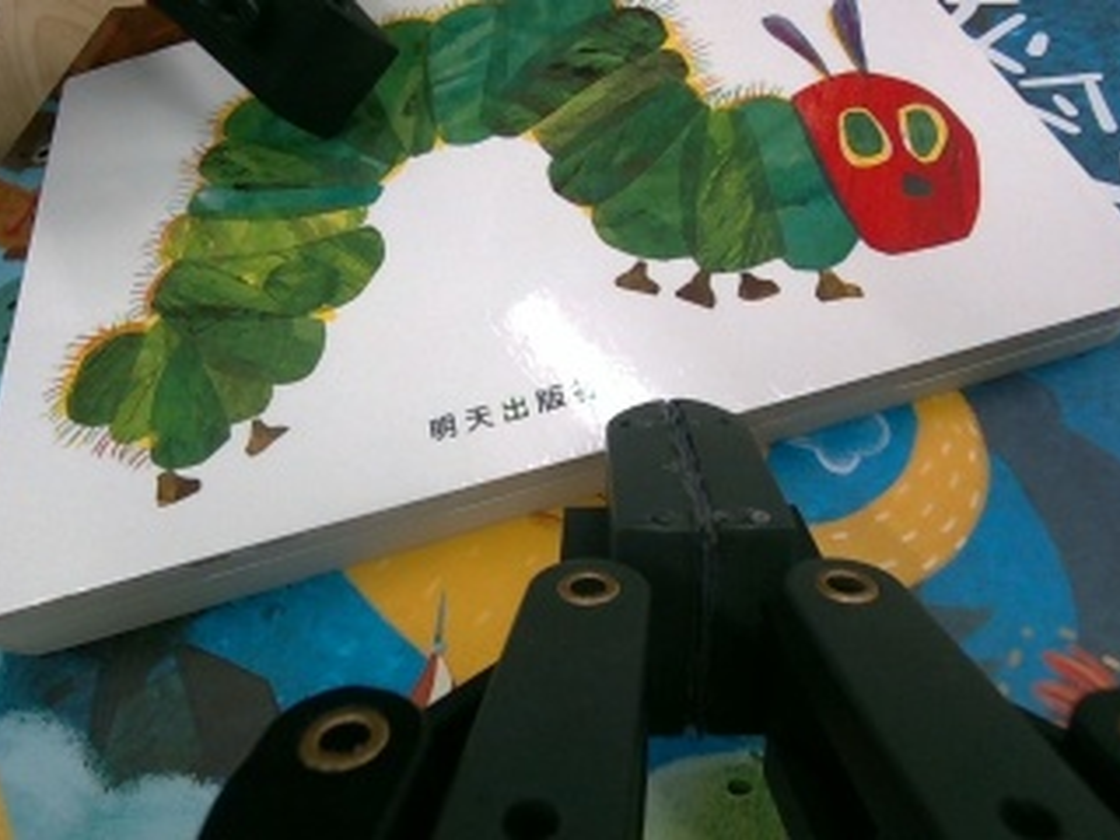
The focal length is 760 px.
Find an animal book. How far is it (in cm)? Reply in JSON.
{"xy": [736, 204], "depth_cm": 11.3}
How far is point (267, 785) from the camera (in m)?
0.05
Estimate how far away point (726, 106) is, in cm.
13.0
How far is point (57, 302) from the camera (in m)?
0.12
